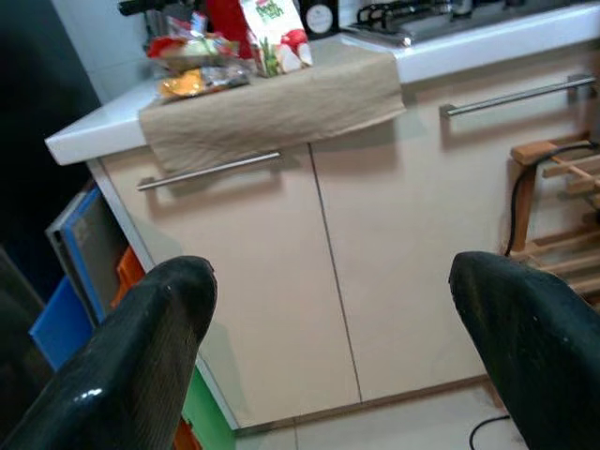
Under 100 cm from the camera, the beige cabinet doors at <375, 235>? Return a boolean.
true

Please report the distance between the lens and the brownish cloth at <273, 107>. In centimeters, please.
About 47.8 cm.

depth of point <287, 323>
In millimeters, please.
Around 711 mm.

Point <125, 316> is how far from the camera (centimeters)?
It's roughly 6.9 cm from the lens.

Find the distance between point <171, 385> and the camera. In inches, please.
Its depth is about 2.9 in.

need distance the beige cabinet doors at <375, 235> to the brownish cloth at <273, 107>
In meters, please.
About 0.270 m apart.

